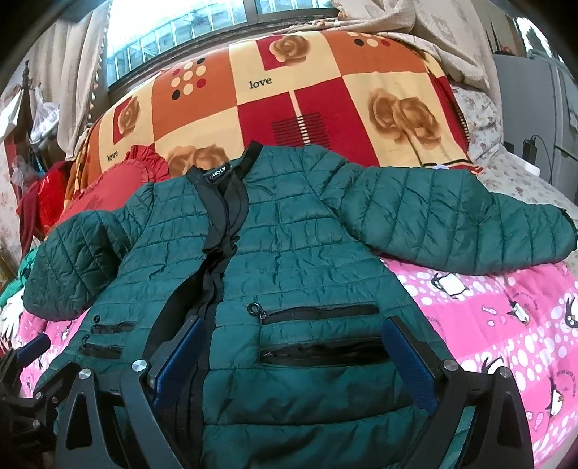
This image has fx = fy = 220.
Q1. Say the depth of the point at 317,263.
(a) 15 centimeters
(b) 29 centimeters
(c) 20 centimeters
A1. b

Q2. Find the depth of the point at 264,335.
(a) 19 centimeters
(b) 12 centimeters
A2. a

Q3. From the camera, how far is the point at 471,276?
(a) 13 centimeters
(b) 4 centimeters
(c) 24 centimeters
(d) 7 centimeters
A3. c

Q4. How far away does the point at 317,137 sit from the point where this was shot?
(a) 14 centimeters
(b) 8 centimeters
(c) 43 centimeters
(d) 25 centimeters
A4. c

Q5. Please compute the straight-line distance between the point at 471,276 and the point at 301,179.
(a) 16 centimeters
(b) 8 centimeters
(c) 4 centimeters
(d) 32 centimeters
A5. d

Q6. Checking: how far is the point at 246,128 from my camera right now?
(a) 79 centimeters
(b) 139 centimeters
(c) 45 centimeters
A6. c

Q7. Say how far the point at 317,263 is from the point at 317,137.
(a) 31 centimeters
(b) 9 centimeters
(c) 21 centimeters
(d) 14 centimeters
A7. a

